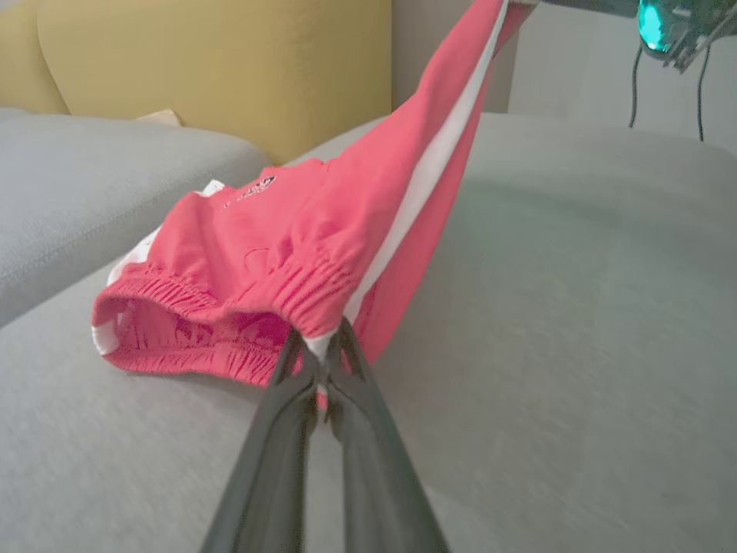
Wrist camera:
**Point (239, 23) is how far from point (328, 474)?
1. 743 millimetres 2. 1323 millimetres 3. 417 millimetres 4. 234 millimetres**
1

**Point (525, 107) is how far from point (513, 58)?
1. 119 millimetres 2. 181 millimetres**
1

**Point (414, 381) is how far from point (511, 100)?
1. 1040 millimetres 2. 2138 millimetres 3. 1491 millimetres 4. 725 millimetres**
1

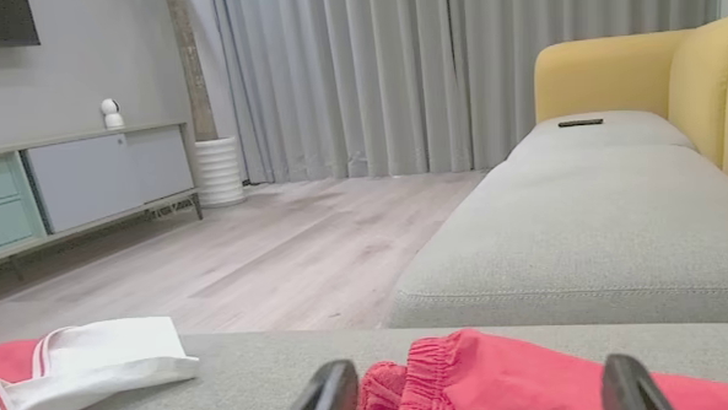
**Point (149, 323) is how far from point (262, 232)?
1. 5002 millimetres 2. 2417 millimetres**
2

**Point (157, 255) is how far from point (211, 195)?
1. 549 millimetres 2. 1034 millimetres**
2

**Point (296, 65) is how far from point (352, 22)?
1. 478 millimetres 2. 279 millimetres 3. 95 millimetres 4. 163 millimetres**
1

